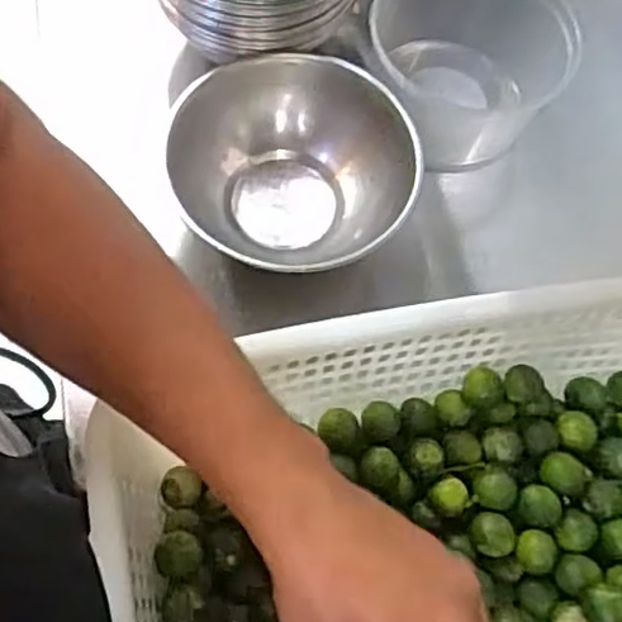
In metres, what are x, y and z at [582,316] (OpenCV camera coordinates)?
(0.151, 0.001, 0.463)

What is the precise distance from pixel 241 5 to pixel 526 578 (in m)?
0.396

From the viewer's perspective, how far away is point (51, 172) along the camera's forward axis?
323mm

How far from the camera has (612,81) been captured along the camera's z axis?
0.753 metres

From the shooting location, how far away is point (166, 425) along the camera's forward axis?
1.128ft

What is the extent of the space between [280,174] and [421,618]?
338 mm

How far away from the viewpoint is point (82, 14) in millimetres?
759

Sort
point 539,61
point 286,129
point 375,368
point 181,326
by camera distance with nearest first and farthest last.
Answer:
point 181,326 → point 375,368 → point 286,129 → point 539,61

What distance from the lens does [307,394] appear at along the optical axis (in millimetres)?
464

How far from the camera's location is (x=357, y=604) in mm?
337

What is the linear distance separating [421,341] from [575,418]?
11.9 centimetres

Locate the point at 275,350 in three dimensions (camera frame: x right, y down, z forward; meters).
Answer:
(-0.019, 0.020, 0.418)

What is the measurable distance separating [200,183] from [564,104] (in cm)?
43.6

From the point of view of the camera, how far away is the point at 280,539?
34.4cm

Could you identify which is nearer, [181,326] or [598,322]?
[181,326]

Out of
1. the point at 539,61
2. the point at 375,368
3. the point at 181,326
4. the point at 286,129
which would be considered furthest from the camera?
the point at 539,61

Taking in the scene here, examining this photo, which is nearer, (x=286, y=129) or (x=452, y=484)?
(x=452, y=484)

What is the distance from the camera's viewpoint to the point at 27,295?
32.1 centimetres

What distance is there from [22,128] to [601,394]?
1.264 feet

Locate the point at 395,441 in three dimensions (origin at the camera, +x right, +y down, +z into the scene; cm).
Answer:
(4.9, 7.6, 48.1)

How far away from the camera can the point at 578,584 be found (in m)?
0.465

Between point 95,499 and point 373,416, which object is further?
point 373,416

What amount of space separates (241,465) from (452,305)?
0.509 feet
